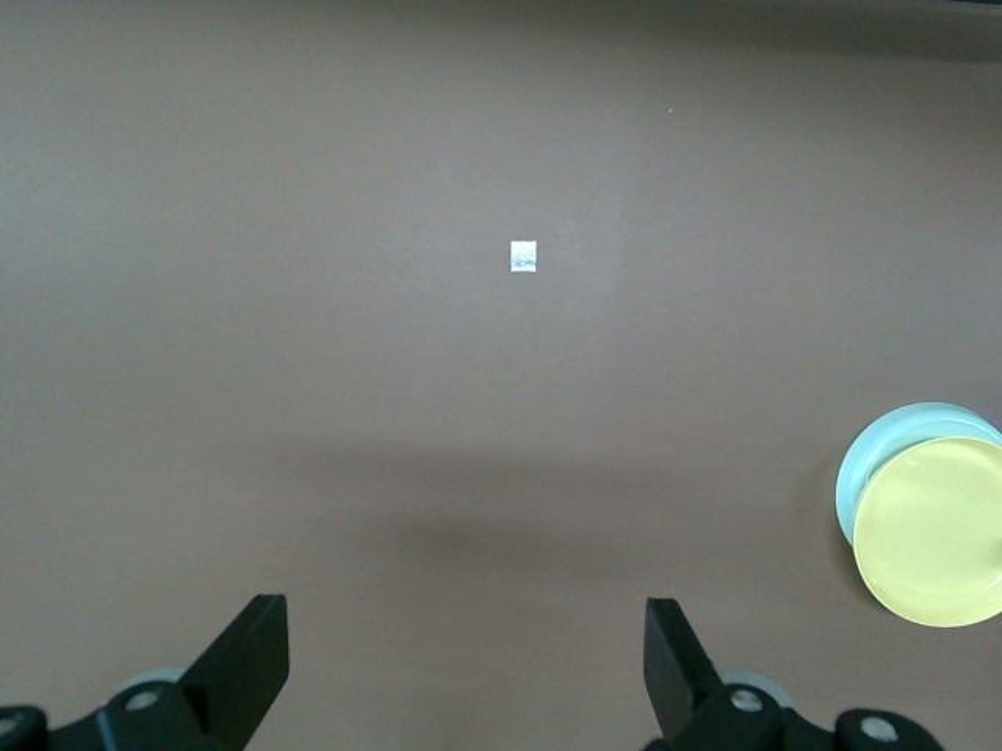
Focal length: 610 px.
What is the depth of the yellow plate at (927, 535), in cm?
59.0
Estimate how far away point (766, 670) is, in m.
0.618
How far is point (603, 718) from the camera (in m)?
0.623
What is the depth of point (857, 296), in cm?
58.6
